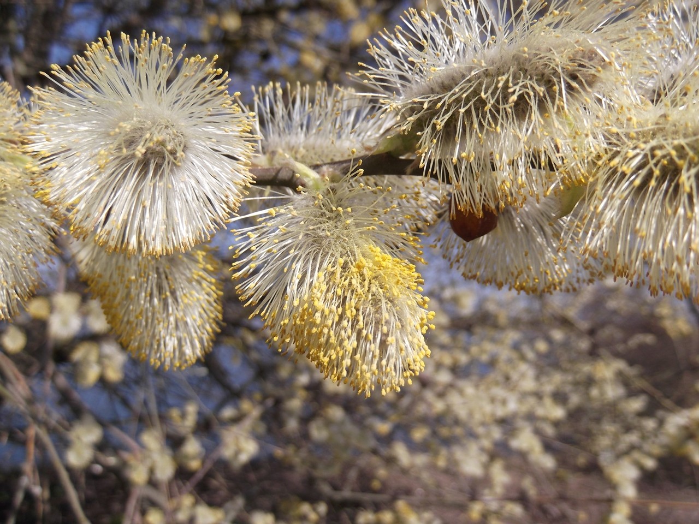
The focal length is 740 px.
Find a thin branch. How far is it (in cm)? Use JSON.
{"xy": [338, 167], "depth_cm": 8.3}
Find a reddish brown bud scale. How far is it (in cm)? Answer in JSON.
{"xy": [472, 222], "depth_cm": 8.0}
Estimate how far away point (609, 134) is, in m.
0.074
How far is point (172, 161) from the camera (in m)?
0.076
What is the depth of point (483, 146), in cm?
7.5
